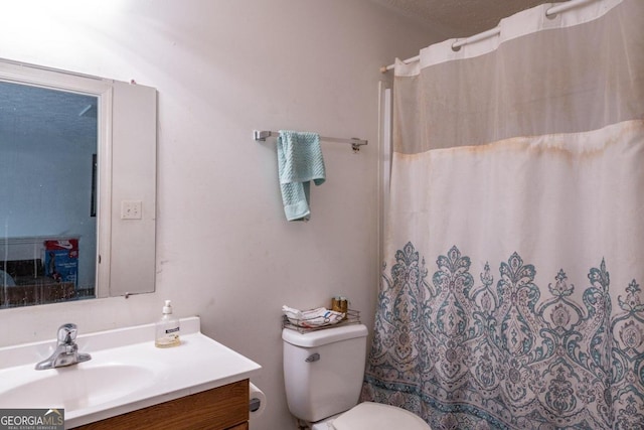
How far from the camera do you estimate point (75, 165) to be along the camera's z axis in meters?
1.29

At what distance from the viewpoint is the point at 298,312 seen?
1.73 metres

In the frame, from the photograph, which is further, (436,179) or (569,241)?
(436,179)

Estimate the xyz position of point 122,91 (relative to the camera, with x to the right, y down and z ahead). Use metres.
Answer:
(-0.67, -0.41, 1.37)

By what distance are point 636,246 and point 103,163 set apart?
5.64 ft

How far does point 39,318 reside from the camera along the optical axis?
124 cm

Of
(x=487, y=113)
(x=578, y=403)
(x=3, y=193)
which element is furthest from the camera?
(x=487, y=113)

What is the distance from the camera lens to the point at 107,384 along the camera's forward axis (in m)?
1.20

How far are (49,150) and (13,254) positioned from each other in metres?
0.32

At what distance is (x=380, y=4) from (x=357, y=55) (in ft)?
1.08

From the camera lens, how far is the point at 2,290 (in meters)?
1.18

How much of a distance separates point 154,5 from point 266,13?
461 mm

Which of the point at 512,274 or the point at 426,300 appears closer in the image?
the point at 512,274

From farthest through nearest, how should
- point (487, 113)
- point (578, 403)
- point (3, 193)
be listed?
1. point (487, 113)
2. point (578, 403)
3. point (3, 193)

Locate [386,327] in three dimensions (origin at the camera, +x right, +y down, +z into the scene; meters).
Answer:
(0.32, 0.55, 1.99)

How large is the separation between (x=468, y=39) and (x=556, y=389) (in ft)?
4.63

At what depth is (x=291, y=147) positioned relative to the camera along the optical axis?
1.67m

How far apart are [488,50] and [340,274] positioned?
1176mm

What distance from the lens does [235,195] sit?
1629 millimetres

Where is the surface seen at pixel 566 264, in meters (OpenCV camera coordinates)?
(0.88, 0.18, 1.47)

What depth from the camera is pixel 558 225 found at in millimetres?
1479

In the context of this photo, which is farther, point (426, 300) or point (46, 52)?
point (426, 300)

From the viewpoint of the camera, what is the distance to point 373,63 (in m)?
2.10
